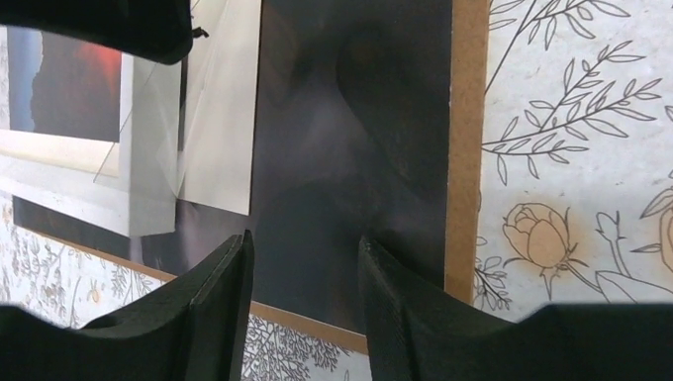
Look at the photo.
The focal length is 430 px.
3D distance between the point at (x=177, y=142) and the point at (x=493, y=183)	151 mm
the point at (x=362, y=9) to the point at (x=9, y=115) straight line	366 mm
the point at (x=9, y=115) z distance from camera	358 mm
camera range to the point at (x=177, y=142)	210 mm
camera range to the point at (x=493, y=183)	130 mm
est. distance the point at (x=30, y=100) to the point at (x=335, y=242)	314 mm
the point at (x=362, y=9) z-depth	150 mm
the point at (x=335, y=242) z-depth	162 mm
